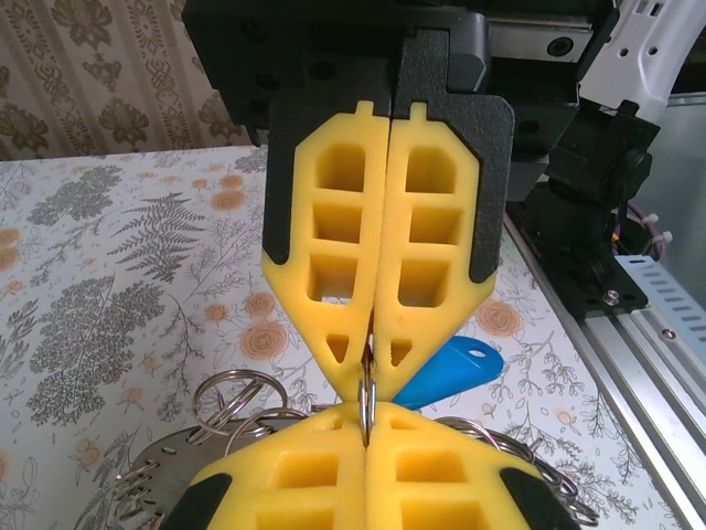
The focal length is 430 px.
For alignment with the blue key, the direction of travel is right.
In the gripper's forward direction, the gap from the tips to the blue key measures 3.3 centimetres.
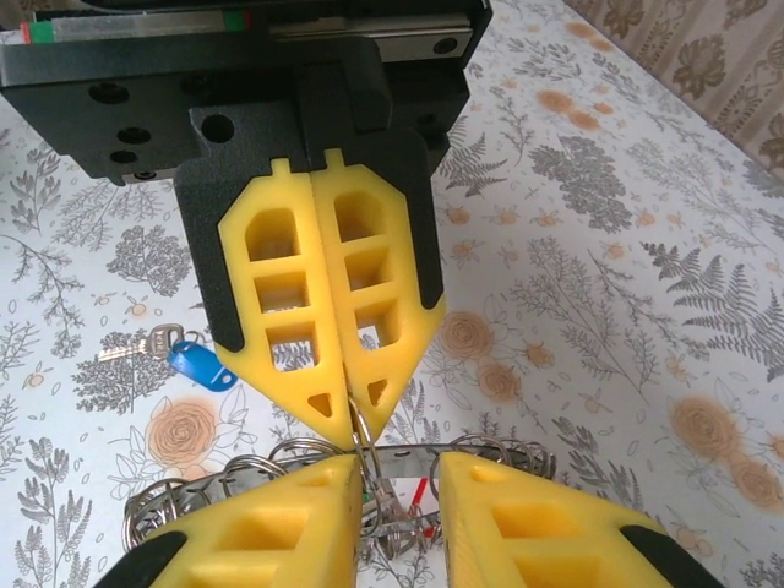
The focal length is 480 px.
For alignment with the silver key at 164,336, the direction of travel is left.
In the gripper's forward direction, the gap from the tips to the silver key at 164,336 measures 21.0 centimetres.
